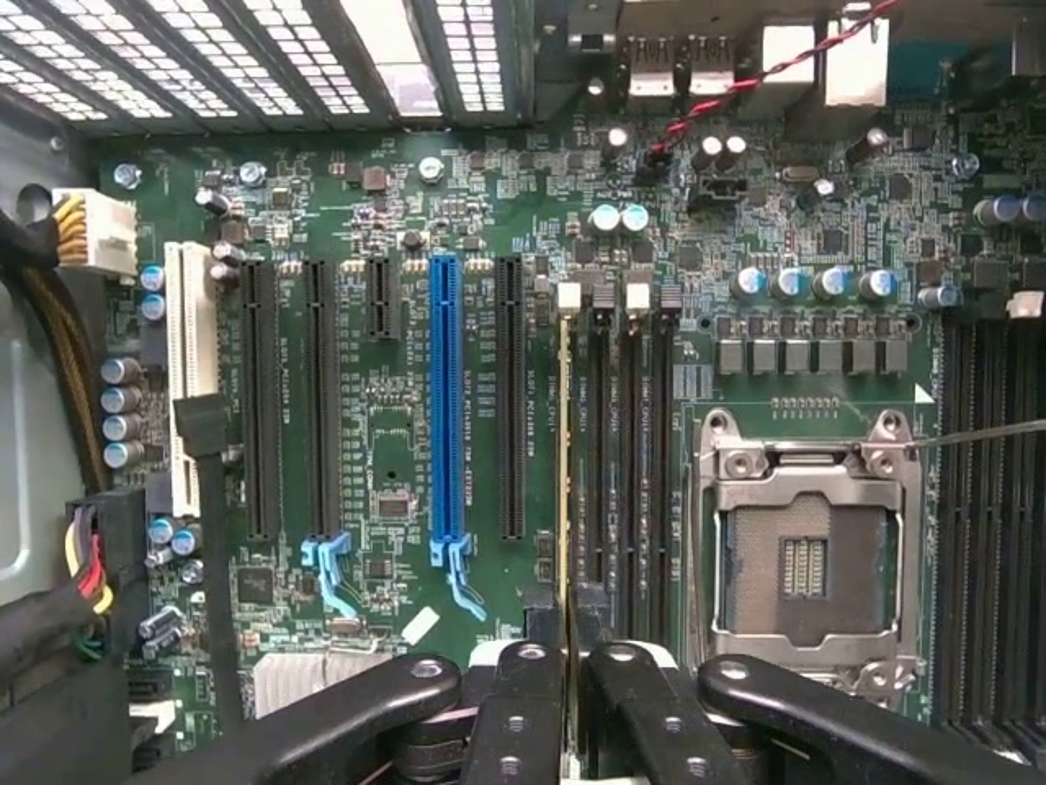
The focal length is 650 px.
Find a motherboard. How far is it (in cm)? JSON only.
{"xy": [525, 367], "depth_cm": 20.8}
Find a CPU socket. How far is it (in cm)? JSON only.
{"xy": [804, 527], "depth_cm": 20.5}
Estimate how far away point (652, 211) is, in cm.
20.5
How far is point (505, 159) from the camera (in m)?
0.205
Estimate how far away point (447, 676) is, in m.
0.097
